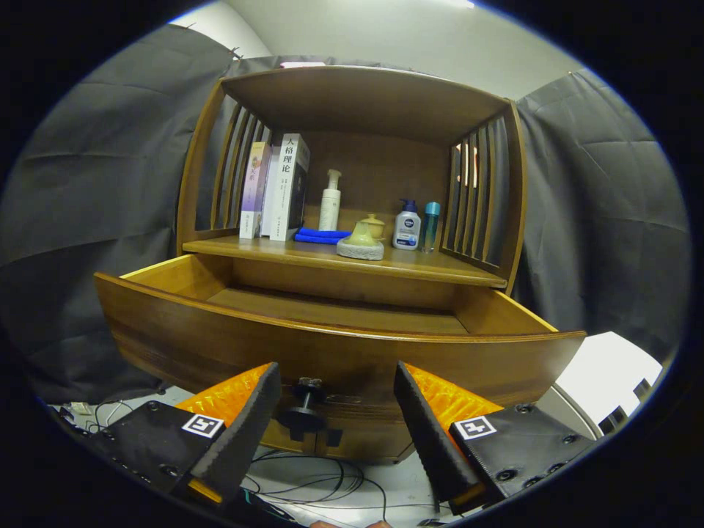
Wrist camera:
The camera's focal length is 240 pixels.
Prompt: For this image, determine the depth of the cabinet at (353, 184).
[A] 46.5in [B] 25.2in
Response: [B] 25.2in

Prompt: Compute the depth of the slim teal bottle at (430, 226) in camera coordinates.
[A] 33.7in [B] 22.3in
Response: [B] 22.3in

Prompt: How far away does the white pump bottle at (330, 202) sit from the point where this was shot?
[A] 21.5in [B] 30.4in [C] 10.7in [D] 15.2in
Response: [A] 21.5in

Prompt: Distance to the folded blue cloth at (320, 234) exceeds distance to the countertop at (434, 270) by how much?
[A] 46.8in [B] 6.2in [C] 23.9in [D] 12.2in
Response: [B] 6.2in

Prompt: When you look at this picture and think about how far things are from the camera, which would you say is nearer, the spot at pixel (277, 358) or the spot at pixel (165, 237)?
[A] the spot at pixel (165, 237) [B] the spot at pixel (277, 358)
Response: [B] the spot at pixel (277, 358)

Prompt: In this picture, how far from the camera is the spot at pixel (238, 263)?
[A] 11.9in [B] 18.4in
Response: [B] 18.4in

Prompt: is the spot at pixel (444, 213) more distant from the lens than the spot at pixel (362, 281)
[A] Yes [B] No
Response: [A] Yes

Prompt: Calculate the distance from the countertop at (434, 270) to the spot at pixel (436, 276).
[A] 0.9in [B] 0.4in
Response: [A] 0.9in

